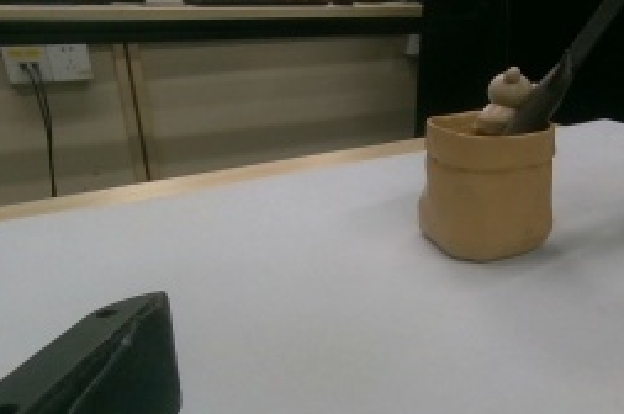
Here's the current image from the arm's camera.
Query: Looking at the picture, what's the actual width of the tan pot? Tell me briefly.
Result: Approximately 7.4 cm.
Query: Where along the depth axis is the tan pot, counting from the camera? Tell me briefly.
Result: About 30.9 cm from the camera.
